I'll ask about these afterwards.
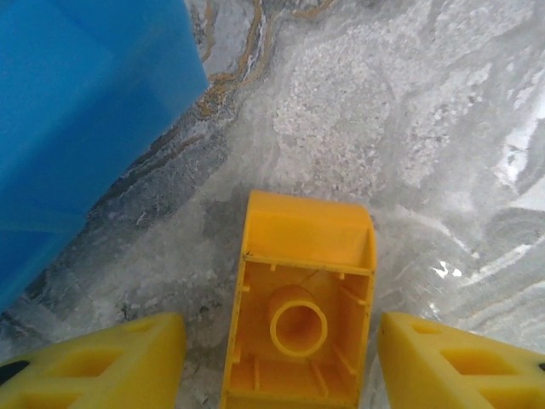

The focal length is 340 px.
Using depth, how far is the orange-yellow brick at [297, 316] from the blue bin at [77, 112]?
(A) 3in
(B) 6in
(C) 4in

(A)

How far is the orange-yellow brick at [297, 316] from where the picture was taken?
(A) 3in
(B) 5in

(A)

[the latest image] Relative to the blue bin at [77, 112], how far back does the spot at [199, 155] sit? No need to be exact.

2in.

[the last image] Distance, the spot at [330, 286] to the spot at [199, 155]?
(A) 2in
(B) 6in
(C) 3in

(A)

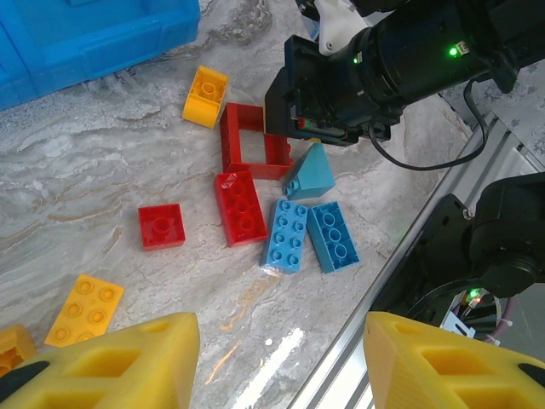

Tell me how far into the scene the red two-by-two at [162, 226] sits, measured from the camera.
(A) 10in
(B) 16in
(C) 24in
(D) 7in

(A)

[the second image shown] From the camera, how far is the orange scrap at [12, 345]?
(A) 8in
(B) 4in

(A)

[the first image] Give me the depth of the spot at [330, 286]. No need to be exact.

4in.

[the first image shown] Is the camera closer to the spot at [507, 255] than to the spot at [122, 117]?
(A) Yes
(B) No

(B)

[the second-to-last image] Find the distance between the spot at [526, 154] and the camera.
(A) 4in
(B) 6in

(A)

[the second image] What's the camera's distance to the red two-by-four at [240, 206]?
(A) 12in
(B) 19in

(A)

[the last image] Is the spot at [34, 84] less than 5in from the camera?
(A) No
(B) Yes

(A)

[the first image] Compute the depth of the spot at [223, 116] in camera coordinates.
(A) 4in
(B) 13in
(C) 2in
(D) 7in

(A)

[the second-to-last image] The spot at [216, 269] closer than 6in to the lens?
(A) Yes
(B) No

(A)

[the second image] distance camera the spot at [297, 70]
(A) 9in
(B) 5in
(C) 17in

(A)

